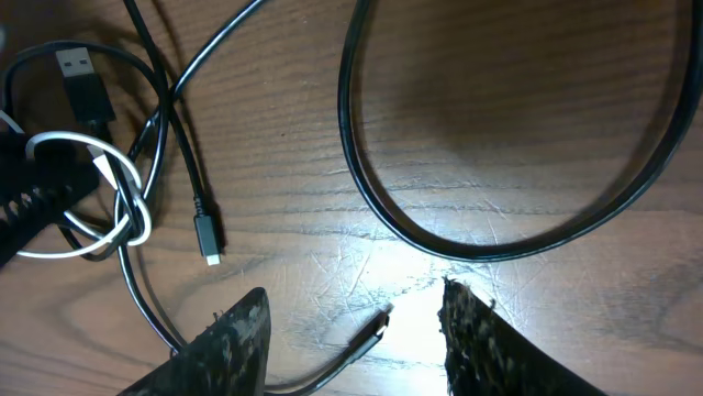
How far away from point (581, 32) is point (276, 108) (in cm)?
11.7

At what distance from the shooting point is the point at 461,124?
13.6 cm

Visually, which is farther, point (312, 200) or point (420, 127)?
point (312, 200)

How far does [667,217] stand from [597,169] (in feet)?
0.094

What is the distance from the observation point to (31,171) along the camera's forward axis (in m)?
0.153

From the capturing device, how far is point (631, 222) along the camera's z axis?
128mm

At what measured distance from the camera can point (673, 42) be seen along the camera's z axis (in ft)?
0.368

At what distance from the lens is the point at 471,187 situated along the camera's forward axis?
141mm

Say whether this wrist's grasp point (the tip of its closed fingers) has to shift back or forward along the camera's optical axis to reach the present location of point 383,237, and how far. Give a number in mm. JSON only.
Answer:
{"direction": "forward", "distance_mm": 62}

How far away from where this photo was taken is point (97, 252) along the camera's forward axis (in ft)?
0.692

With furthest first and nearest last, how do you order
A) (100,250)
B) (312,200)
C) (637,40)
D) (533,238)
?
(100,250)
(312,200)
(533,238)
(637,40)

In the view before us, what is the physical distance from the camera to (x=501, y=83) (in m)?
0.129

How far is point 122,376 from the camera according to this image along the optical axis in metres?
0.234

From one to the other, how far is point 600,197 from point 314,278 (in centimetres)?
12.3

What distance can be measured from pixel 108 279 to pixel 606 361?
261mm

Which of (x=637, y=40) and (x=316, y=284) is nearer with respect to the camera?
(x=637, y=40)

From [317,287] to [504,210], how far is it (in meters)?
0.091

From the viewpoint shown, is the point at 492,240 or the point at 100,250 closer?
the point at 492,240

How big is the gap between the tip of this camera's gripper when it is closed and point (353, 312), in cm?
7.9

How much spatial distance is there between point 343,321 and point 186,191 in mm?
102

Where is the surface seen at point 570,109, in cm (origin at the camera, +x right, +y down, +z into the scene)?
(7.8, -3.1, 12.5)

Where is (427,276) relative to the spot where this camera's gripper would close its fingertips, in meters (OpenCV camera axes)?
(0.035, 0.000, 0.060)

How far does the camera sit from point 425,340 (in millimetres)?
163

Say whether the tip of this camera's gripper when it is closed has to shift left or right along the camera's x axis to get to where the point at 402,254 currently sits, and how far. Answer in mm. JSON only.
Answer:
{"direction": "right", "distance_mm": 24}

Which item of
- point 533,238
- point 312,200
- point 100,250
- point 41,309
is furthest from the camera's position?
point 41,309

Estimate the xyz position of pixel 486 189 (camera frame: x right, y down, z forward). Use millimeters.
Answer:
(54, -3, 139)

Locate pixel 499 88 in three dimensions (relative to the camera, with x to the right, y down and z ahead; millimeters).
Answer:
(55, -39, 130)
